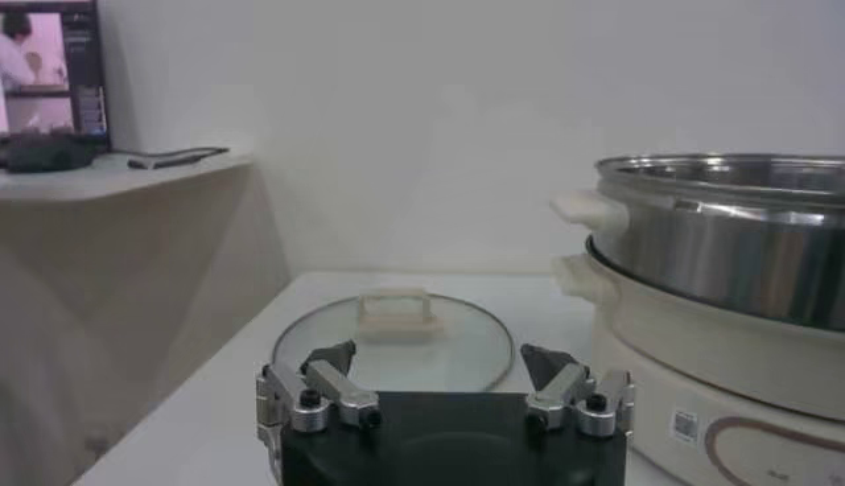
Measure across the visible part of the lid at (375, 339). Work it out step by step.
True size ≈ 28.8 cm
Edges: (280, 337), (511, 342)
Apparent size = √((511 − 280)² + (342 − 337)²) = 231 px
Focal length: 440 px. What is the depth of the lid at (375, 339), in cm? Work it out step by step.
Distance = focal length × true size ÷ apparent size = 440 × 28.8 ÷ 231 = 54.9 cm
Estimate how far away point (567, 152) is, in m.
0.681
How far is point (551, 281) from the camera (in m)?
0.695
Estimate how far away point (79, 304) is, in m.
0.854
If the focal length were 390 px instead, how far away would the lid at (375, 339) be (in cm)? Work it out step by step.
Distance = focal length × true size ÷ apparent size = 390 × 28.8 ÷ 231 = 48.6 cm
